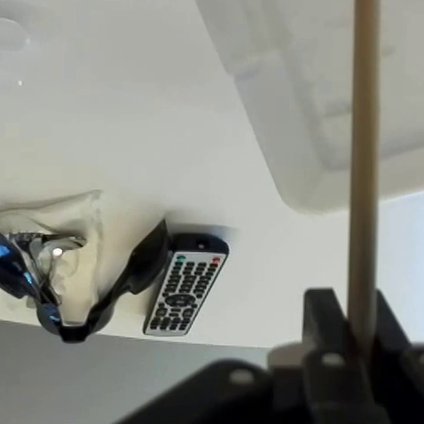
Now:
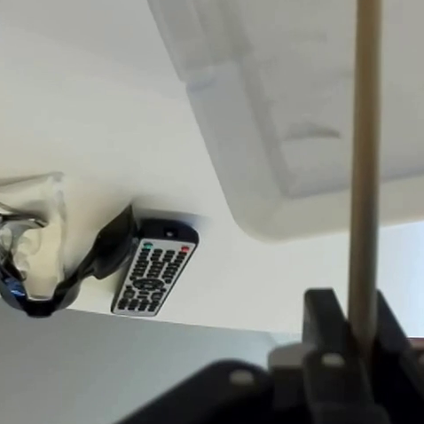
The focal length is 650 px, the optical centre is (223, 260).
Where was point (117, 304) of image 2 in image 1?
[149, 324]
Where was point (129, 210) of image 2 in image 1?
[163, 225]
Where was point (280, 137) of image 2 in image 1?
[320, 115]
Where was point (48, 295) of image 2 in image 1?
[81, 321]
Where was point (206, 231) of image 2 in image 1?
[234, 242]
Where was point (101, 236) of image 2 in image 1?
[136, 253]
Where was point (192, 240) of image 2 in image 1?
[222, 251]
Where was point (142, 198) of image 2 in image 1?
[174, 212]
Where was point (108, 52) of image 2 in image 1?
[147, 68]
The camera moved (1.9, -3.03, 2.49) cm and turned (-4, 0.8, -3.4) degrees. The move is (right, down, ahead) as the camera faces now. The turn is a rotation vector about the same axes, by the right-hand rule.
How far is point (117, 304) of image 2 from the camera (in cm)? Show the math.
In image 1: (149, 324)
Lens distortion: small
Without the rotation = (149, 324) rotated by (4, -0.8, 3.4) degrees = (138, 274)
Shift in y = 274 - 304 = -30 px
Pixels from centre = 274 - 260 = 14 px
Depth = (focal length * move down - pixels from centre * move ahead) / shift = (650 * (-3.03) - 14 * 2.49) / (-30) = (-1969.5 - 34.86) / (-30) = -2004.36 / (-30) = 66.8 cm
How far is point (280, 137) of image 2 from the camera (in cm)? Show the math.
In image 1: (320, 115)
Lens distortion: small
Without the rotation = (320, 115) rotated by (4, -0.8, 3.4) degrees = (322, 73)
Shift in y = 73 - 137 = -64 px
Pixels from centre = 73 - 260 = -187 px
Depth = (focal length * move down - pixels from centre * move ahead) / shift = (650 * (-3.03) - (-187) * 2.49) / (-64) = (-1969.5 - (-465.63)) / (-64) = -1503.87 / (-64) = 23.5 cm
